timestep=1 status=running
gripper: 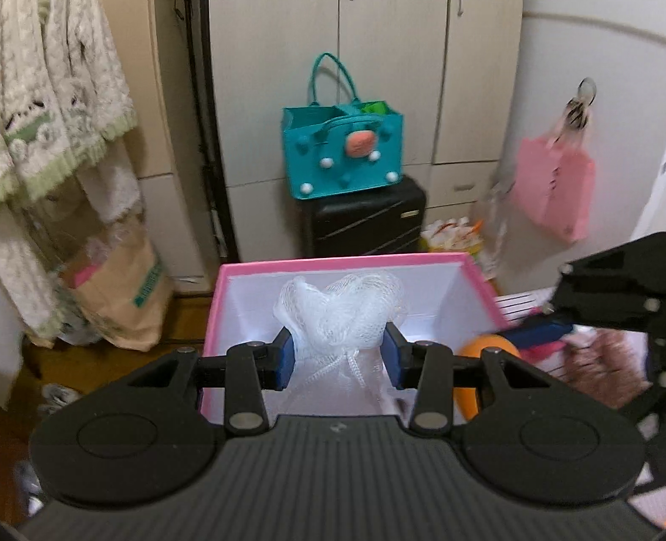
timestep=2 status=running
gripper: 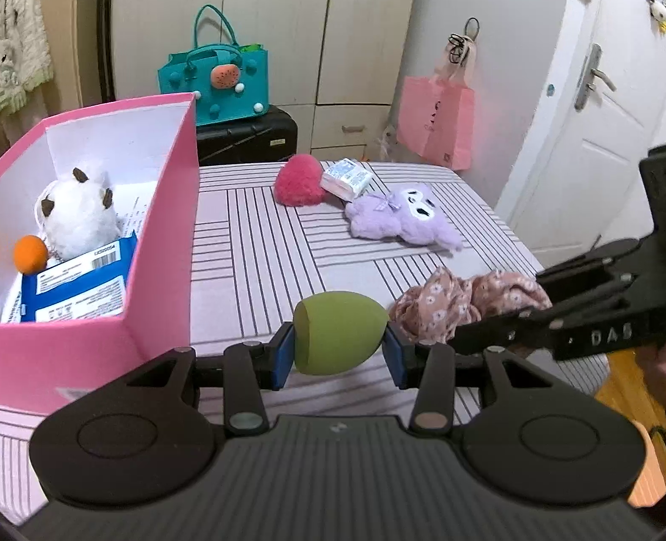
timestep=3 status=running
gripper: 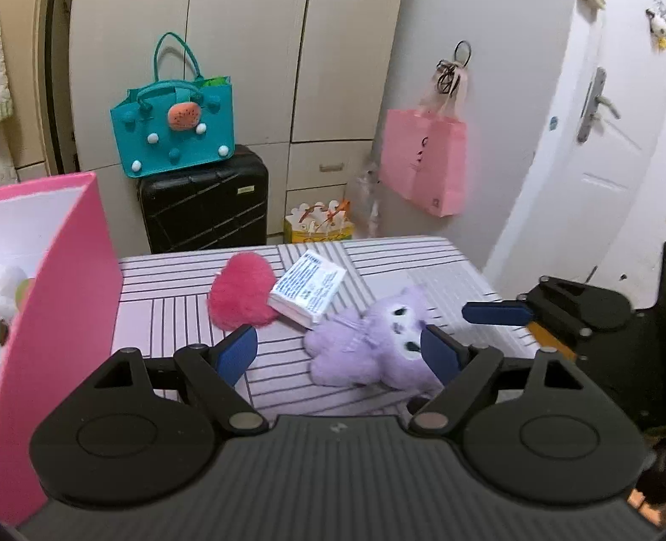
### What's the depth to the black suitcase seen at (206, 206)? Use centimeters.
~75.0 centimeters.

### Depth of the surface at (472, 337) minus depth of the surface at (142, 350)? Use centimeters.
~6.4 centimeters.

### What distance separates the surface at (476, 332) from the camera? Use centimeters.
~27.4 centimeters.

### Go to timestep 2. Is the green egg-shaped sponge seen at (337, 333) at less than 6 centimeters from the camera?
No.

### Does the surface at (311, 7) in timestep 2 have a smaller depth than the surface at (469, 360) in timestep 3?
No.

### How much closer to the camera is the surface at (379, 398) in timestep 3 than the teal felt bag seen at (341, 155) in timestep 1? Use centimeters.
50.2 centimeters.

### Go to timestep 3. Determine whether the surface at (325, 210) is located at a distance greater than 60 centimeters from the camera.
Yes.

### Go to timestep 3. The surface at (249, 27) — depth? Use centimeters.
~67.2 centimeters.

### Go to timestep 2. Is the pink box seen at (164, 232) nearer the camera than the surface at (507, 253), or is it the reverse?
The pink box seen at (164, 232).

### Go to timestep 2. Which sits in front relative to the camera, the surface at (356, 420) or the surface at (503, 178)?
The surface at (356, 420).

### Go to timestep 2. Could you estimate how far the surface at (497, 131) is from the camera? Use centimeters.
~74.1 centimeters.

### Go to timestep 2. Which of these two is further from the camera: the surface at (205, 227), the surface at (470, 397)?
The surface at (205, 227).

